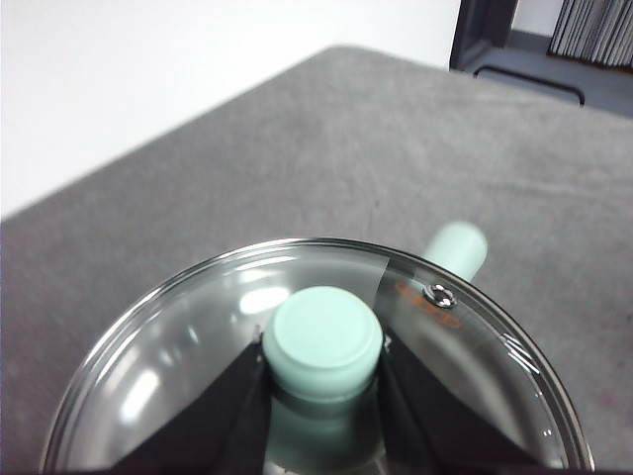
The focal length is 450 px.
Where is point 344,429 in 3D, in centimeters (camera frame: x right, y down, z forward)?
(0.5, 4.8, 11.2)

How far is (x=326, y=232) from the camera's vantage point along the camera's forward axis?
1.459ft

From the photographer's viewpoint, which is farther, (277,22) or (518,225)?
(277,22)

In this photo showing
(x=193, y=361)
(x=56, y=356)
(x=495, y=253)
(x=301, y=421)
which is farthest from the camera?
(x=495, y=253)

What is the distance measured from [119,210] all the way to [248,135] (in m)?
0.191

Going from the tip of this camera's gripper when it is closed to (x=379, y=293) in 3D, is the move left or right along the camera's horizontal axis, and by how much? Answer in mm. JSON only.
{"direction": "right", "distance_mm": 22}

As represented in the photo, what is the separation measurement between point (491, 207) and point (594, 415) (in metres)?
0.228

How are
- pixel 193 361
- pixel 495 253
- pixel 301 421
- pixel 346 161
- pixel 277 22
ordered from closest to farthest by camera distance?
pixel 301 421, pixel 193 361, pixel 495 253, pixel 346 161, pixel 277 22

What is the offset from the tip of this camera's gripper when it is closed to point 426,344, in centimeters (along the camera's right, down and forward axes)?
(3.9, 1.2, 5.1)

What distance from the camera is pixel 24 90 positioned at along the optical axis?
1.374 ft

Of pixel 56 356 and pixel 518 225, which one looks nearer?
pixel 56 356

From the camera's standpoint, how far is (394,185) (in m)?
0.503

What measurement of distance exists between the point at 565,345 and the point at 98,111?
1.651 feet

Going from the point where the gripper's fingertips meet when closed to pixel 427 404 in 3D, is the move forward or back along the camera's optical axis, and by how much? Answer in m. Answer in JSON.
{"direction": "back", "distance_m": 0.041}

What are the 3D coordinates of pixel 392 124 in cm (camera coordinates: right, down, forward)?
(9.2, -15.3, 60.4)

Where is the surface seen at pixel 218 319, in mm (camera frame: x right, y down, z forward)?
(-42, 32, 178)

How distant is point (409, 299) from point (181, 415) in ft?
0.394

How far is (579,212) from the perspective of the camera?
475 mm

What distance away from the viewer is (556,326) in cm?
36.6

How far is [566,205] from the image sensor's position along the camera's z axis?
0.484 metres

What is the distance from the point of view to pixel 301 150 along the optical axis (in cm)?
55.0

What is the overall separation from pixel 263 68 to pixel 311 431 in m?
0.647

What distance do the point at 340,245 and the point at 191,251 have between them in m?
0.256

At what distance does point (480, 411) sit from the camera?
15.6cm

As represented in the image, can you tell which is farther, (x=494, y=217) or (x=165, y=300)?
(x=494, y=217)

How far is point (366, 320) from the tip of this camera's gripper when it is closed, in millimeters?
16

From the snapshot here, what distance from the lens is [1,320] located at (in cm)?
35.7
